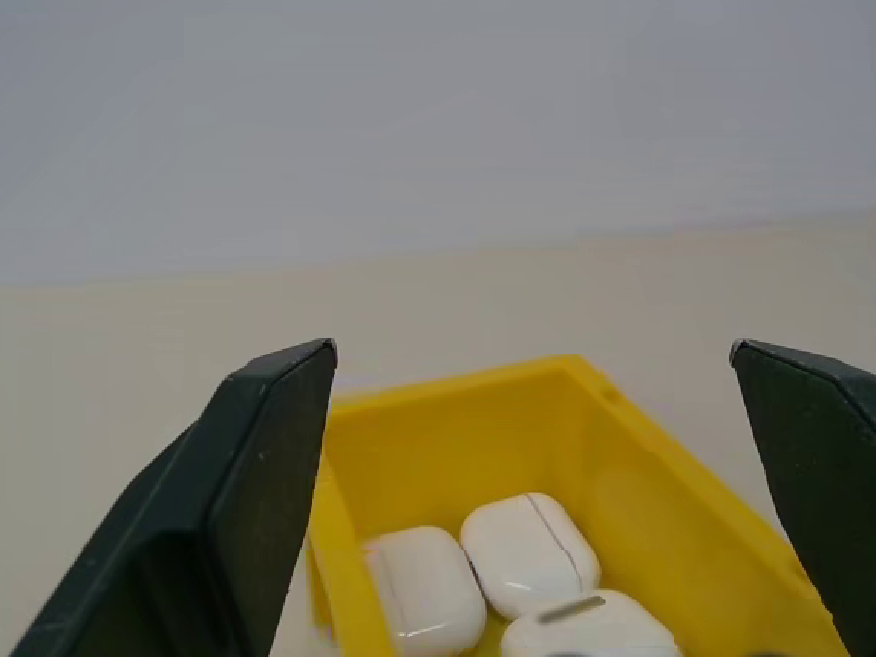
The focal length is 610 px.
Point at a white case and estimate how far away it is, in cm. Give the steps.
Position in the image: (533, 559)
Endpoints: (476, 576), (576, 530)
Apparent span = √((576 - 476)² + (576 - 530)²) = 110 px
True span ≈ 4.2 cm
Depth = focal length × true span / apparent span = 610 × 4.2 / 110 = 23.3 cm
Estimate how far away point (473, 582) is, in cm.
21.9
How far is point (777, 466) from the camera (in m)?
0.089
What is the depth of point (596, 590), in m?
0.212
